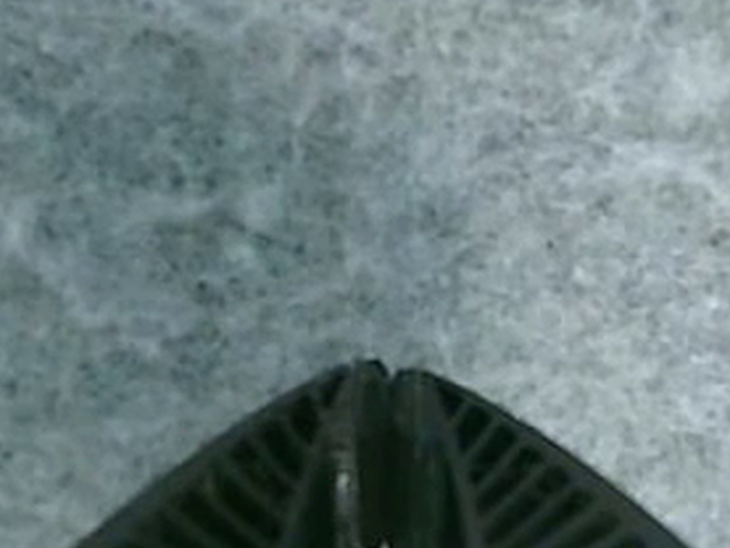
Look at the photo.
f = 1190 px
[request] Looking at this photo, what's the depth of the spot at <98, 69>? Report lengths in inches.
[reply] ~5.4 inches
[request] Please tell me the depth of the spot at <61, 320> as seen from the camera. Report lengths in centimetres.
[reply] ~13.9 centimetres
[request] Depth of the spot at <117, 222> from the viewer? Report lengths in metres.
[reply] ~0.138 metres
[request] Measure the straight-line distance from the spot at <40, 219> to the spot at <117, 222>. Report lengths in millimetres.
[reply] ~8 millimetres
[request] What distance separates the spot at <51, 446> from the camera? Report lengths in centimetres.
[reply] ~14.0 centimetres
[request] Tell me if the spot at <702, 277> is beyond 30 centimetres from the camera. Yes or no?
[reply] No
